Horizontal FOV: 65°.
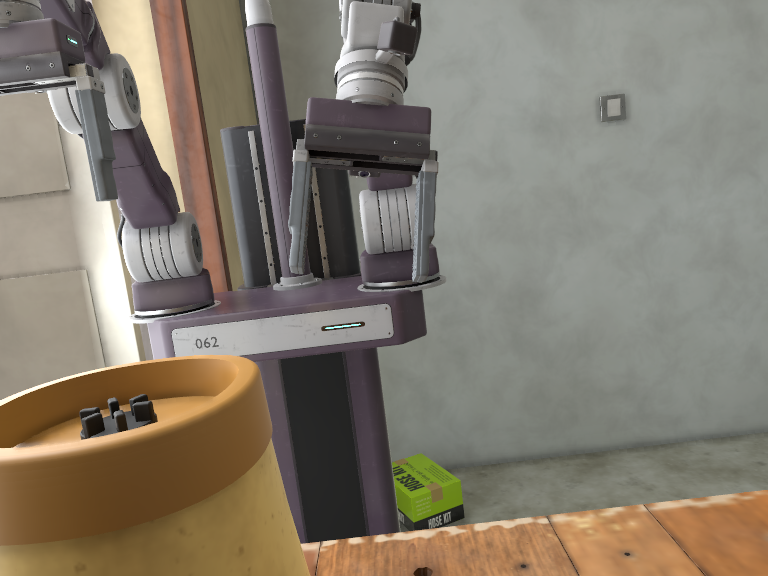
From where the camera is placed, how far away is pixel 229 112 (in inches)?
66.36

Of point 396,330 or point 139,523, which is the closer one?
point 139,523

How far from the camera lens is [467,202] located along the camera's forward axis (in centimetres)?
212.0

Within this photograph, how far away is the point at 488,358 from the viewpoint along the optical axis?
86.90 inches

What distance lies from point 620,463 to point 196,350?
1767mm

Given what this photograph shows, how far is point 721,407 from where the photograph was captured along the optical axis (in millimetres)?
2243

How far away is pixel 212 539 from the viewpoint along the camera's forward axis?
23.0 centimetres

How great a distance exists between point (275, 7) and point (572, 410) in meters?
1.768

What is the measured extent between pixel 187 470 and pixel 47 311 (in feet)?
4.423

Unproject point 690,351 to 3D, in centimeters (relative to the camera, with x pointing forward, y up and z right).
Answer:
(220.9, -23.3, 112.3)

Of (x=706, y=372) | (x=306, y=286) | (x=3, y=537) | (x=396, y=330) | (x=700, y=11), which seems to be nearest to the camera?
(x=3, y=537)

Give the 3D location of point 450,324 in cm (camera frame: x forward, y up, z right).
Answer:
(218.7, -13.2, 24.1)

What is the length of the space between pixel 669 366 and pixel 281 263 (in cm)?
170.6

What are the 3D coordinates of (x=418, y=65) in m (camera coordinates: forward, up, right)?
(2.049, 0.756, 0.117)

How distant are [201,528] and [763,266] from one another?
95.02 inches

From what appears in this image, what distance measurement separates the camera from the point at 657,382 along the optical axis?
2226 mm

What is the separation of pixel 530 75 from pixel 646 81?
39.9cm

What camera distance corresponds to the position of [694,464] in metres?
2.086

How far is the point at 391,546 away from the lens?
1.630ft

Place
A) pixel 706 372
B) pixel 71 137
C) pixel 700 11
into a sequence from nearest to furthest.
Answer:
pixel 71 137 < pixel 700 11 < pixel 706 372

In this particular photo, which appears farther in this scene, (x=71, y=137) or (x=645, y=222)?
(x=645, y=222)

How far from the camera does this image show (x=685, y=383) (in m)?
2.227

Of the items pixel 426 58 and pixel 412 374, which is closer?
pixel 426 58
